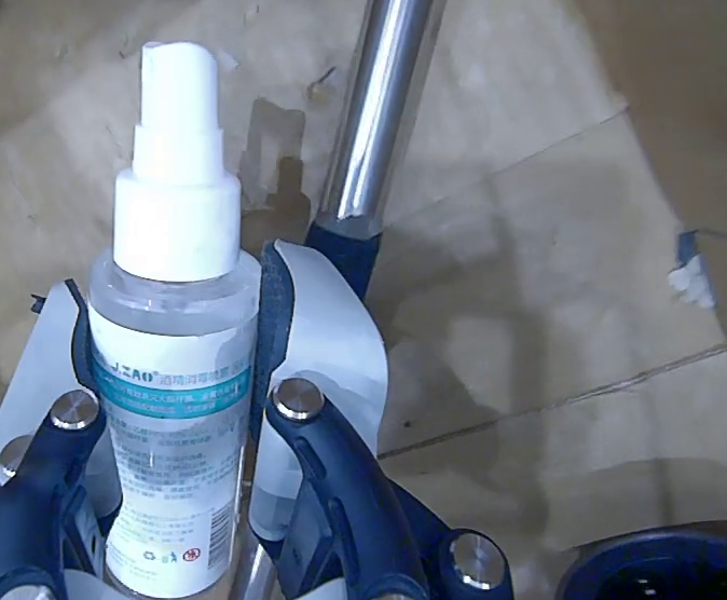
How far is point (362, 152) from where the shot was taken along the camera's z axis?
130 mm

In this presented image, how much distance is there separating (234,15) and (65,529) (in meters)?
0.125

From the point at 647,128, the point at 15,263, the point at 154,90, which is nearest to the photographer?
the point at 154,90

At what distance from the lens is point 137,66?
134 mm

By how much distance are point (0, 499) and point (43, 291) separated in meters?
0.111

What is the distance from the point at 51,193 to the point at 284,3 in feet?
0.298

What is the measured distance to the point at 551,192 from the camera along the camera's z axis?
13.8 cm

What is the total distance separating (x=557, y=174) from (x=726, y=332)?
0.185ft

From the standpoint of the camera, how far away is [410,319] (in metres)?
0.148

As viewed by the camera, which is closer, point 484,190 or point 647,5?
point 647,5

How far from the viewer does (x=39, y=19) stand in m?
0.131

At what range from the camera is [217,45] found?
0.431 feet

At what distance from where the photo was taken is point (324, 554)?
0.075m

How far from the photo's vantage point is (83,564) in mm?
71

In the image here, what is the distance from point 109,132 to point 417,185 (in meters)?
0.090

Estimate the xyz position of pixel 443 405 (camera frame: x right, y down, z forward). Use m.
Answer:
(0.020, 0.030, 0.154)

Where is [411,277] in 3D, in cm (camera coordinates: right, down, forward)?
(1.1, -0.5, 14.5)

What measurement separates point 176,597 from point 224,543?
0.017 m

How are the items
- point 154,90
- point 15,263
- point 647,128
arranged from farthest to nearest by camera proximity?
1. point 15,263
2. point 647,128
3. point 154,90

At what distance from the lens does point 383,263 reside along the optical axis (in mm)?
145

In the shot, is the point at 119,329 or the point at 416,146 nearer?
the point at 119,329

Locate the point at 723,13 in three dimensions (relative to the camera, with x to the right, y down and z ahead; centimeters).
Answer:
(5.2, -4.1, 8.2)

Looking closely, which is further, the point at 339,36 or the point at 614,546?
the point at 614,546
